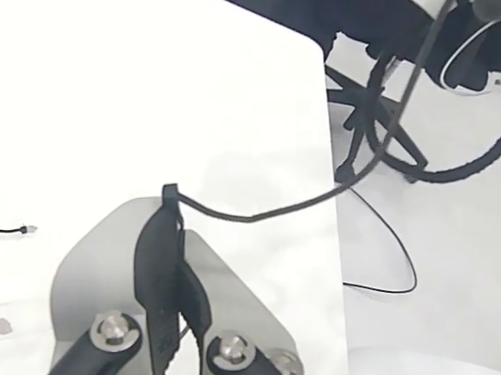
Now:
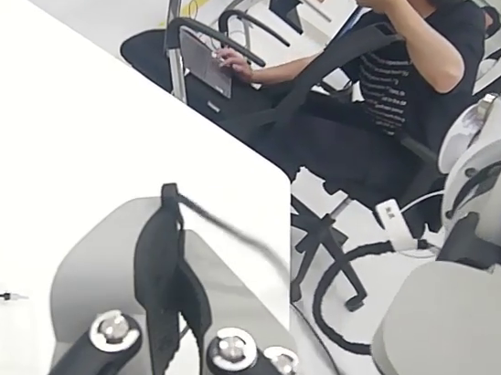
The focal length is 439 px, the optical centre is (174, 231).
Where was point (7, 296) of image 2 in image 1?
[24, 229]
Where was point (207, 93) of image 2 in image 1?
out of view
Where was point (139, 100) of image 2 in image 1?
out of view
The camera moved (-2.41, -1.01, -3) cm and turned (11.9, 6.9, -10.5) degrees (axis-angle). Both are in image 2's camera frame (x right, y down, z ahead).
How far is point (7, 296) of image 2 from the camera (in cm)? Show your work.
Match in image 1: (24, 229)
Lens distortion: small
With the camera's turn undone = (24, 229) rotated by (-11.9, -6.9, 10.5) degrees = (-46, 289)
Shift in x = -46 - 7 = -53 px
Pixels from centre = -46 - 174 = -220 px
Depth = (focal length * move right - pixels from centre * move ahead) / shift = (439 * (-2.41) - (-220) * (-3)) / (-53) = (-1057.99 - 660) / (-53) = -1717.99 / (-53) = 32.4 cm
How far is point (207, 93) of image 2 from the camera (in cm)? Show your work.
Match in image 1: out of view, so can't triangulate
Depth by eye: about 124.3 cm
